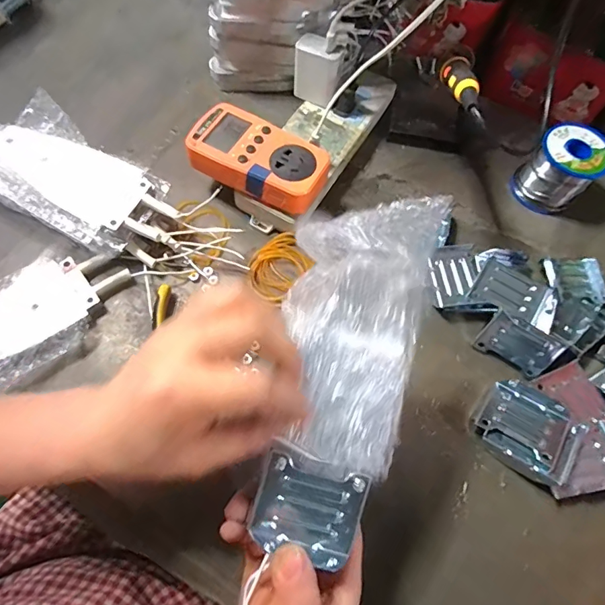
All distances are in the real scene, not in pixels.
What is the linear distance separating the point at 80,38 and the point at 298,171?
363mm

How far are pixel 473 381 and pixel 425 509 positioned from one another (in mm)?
115

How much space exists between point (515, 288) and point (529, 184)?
14.4 centimetres

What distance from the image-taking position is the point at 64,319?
1.135 ft

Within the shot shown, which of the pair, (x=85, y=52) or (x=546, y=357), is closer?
(x=546, y=357)

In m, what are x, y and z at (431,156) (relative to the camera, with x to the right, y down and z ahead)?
(0.142, -0.165, 0.481)

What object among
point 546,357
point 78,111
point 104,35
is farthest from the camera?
point 104,35

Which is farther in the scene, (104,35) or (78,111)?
(104,35)

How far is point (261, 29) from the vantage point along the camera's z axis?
0.442 metres

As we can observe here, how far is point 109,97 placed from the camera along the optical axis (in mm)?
465

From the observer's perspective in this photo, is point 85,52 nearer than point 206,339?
No

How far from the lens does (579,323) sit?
0.395m

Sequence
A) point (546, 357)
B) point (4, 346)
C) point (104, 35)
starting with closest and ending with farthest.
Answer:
1. point (4, 346)
2. point (546, 357)
3. point (104, 35)

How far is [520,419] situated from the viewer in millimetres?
355

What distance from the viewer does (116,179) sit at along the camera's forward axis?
0.364 meters

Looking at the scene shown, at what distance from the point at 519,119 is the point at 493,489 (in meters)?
0.406

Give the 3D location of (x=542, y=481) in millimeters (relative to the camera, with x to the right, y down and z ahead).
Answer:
(180, 134, 344)

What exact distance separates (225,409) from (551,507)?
0.302 m

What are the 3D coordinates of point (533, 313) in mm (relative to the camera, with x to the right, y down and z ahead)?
(199, 8, 388)

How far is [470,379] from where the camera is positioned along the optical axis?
1.277ft

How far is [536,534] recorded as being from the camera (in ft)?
1.139

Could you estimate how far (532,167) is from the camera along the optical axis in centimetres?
45.7

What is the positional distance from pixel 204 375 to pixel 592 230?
462 millimetres
